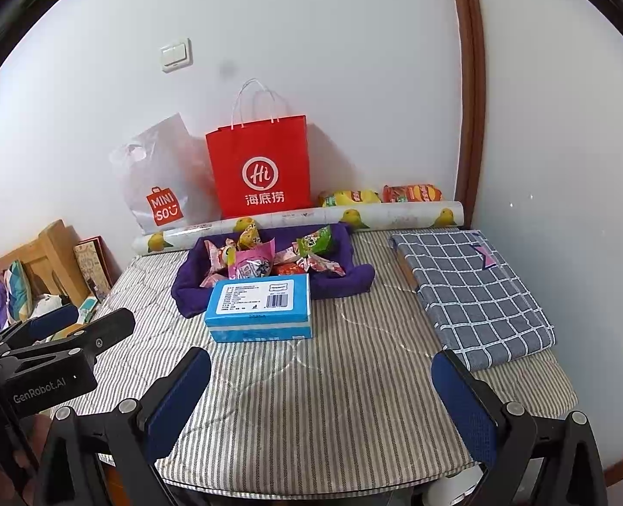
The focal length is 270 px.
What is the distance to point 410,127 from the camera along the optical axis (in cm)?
65.1

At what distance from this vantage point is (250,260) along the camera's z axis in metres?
0.46

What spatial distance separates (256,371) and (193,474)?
0.567 feet

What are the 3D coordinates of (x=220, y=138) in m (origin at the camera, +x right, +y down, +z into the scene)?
(-0.205, -0.262, 0.539)

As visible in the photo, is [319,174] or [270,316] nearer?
[270,316]

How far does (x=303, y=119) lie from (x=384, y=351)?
48.4 cm

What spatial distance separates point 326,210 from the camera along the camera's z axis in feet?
1.99

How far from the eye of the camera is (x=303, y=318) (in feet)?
1.17

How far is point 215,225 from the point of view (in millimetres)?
605

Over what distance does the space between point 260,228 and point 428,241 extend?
374mm

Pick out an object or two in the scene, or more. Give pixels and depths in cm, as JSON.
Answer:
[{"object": "blue box", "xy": [260, 307], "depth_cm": 36.3}, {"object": "purple fabric tray", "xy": [185, 290], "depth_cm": 44.0}, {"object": "folded grey checked cloth", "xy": [472, 292], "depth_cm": 39.3}, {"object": "striped tablecloth", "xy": [351, 404], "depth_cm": 28.6}, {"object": "fruit-print roll", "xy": [299, 223], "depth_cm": 60.6}, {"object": "red paper bag", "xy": [260, 169], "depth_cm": 58.5}]

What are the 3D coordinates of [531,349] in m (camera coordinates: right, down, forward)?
(0.332, 0.139, 0.279)

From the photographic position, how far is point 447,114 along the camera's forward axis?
0.62 meters

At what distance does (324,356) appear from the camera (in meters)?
0.35

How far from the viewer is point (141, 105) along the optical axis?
22.13 inches

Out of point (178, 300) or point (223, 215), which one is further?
point (223, 215)

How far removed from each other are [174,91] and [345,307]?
0.70 m

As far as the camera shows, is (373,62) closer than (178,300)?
No
